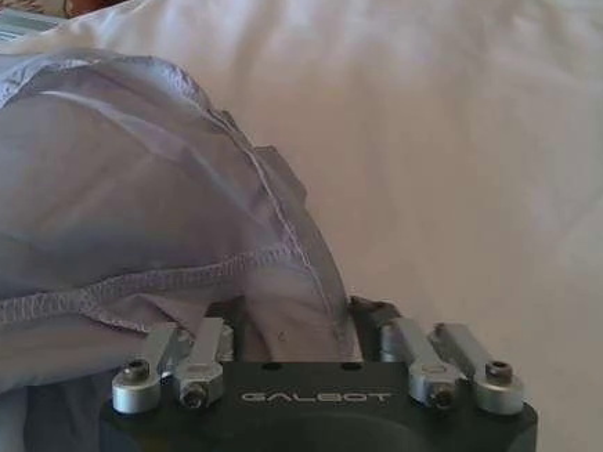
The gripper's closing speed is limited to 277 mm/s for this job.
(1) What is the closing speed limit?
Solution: 277 mm/s
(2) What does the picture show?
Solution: A black and silver robot gripper is at the edge of a greyish-purple garment lying on a pale, cream-coloured cloth surface.
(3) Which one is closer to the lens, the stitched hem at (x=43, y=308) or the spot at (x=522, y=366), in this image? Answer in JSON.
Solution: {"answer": "stitched hem at (x=43, y=308)"}
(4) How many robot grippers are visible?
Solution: There is one gripper visible.
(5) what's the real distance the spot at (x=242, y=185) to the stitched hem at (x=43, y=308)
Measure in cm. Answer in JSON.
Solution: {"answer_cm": 8.9}
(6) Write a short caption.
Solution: A robot gripper reaches for a stitched, greyish-purple fabric on a pale sheet.
